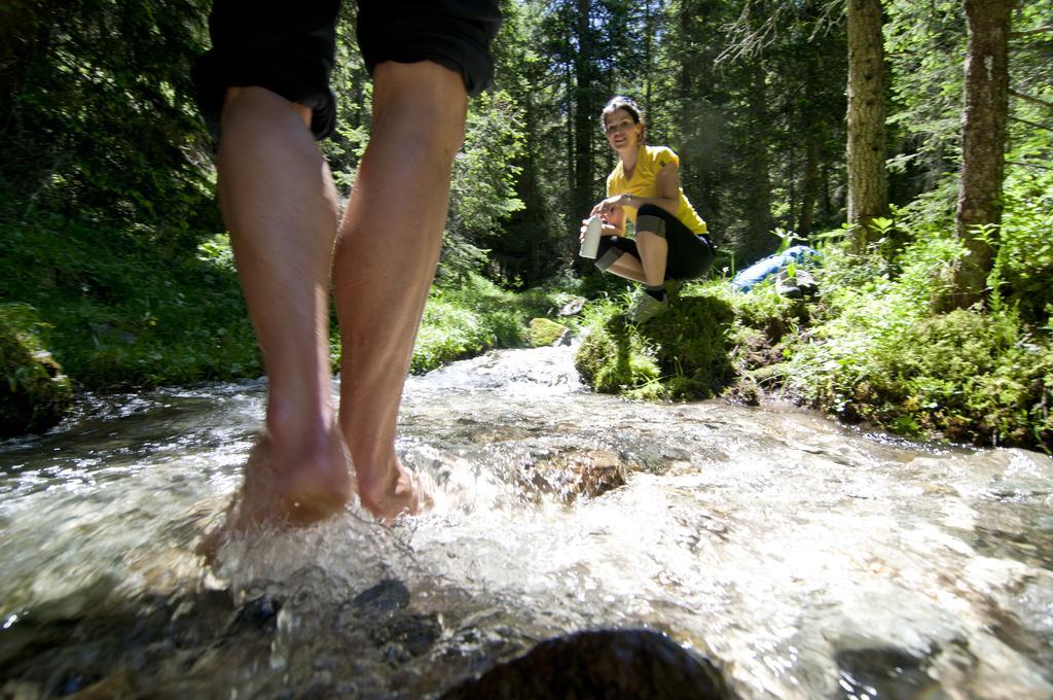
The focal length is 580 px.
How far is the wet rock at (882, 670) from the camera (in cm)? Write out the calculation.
Edges: (839, 682), (938, 682)
True size ≈ 12.6 cm
Apparent size = 938 − 839 = 99 px
Depth = focal length × true size ÷ apparent size = 580 × 12.6 ÷ 99 = 73.8 cm
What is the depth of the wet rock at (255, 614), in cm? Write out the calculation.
Edges: (230, 630), (281, 602)
True size ≈ 8.1 cm
Apparent size = √((281 − 230)² + (630 − 602)²) = 58 px
Depth = focal length × true size ÷ apparent size = 580 × 8.1 ÷ 58 = 81.0 cm
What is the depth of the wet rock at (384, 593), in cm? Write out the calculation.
Edges: (352, 599), (410, 595)
True size ≈ 8.7 cm
Apparent size = √((410 − 352)² + (599 − 595)²) = 58 px
Depth = focal length × true size ÷ apparent size = 580 × 8.7 ÷ 58 = 87.0 cm
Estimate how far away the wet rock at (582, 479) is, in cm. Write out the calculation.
Edges: (530, 484), (624, 465)
True size ≈ 25.6 cm
Apparent size = √((624 − 530)² + (484 − 465)²) = 96 px
Depth = focal length × true size ÷ apparent size = 580 × 25.6 ÷ 96 = 154.7 cm
